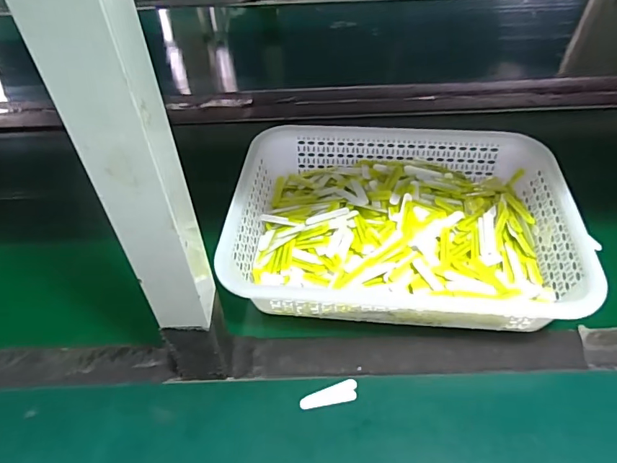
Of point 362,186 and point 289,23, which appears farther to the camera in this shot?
point 289,23

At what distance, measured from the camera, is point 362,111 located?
821mm

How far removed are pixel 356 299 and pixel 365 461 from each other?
5.70 inches

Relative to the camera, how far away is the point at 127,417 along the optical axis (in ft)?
1.40

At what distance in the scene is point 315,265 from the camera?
50.5cm

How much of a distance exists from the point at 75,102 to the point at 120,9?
2.03 inches

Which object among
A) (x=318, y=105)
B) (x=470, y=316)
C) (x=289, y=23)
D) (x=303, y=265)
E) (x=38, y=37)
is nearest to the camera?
(x=38, y=37)

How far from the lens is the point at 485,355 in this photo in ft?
1.46

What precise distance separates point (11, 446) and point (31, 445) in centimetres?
1.9

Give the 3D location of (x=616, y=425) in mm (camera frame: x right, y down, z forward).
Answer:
(268, 169, 400)

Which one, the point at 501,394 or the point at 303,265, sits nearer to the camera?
the point at 501,394

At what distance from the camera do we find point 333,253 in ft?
1.65

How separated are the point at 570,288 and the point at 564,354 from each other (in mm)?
64

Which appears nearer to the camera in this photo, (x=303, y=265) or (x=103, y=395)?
(x=103, y=395)

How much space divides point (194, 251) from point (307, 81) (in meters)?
0.84

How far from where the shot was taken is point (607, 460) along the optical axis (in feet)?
1.26

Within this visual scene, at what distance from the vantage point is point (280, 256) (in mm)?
518

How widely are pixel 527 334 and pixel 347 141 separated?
0.31 m

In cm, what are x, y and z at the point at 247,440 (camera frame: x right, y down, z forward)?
(-5.3, 18.4, 40.9)

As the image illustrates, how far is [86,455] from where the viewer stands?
40.7 cm

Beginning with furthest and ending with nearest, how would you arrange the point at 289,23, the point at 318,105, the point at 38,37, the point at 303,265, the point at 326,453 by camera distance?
the point at 289,23 → the point at 318,105 → the point at 303,265 → the point at 326,453 → the point at 38,37

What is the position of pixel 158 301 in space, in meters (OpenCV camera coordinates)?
(-0.114, 0.053, 0.352)

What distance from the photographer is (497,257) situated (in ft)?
1.67
